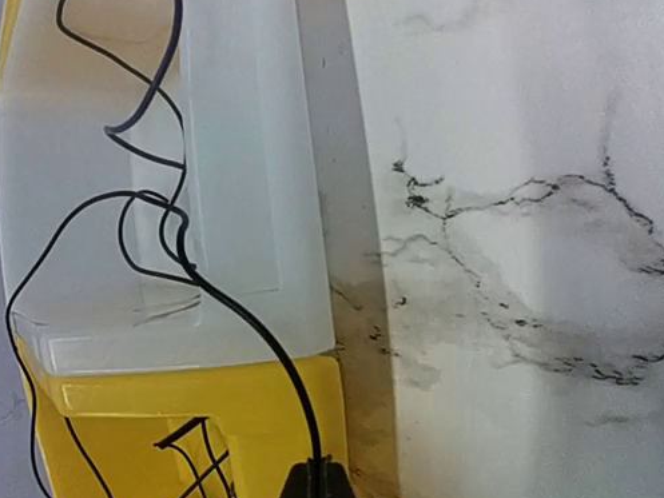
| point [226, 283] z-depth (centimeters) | 9.3 |
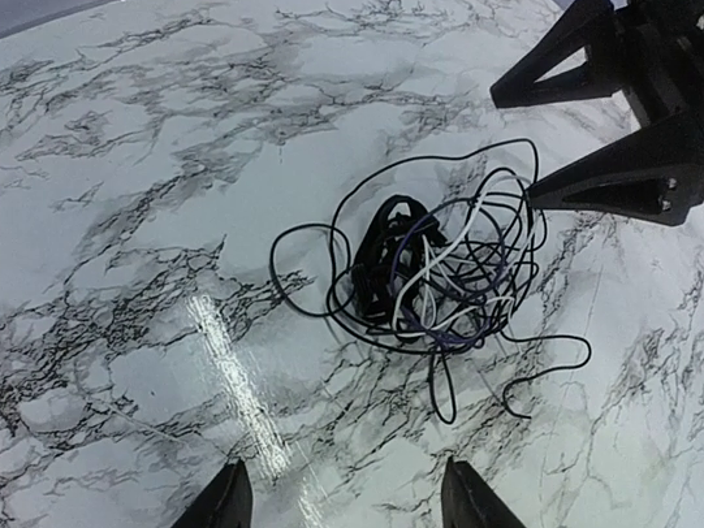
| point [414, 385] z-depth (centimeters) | 24.3 |
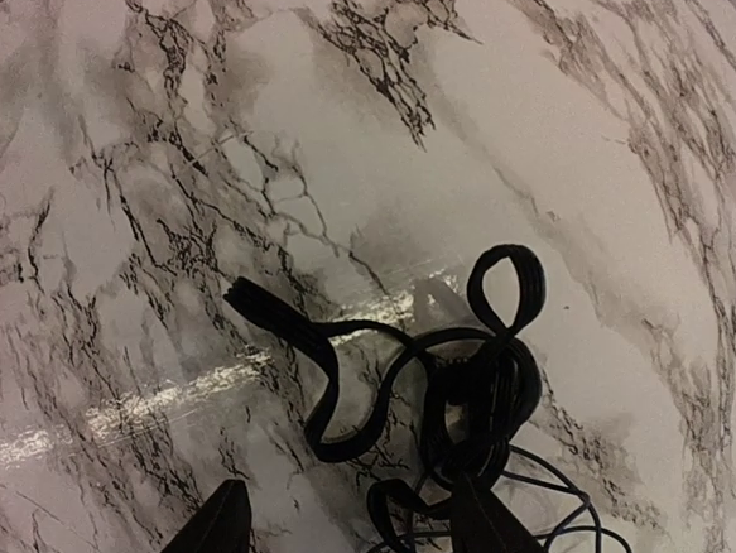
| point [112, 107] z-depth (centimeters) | 13.1 |
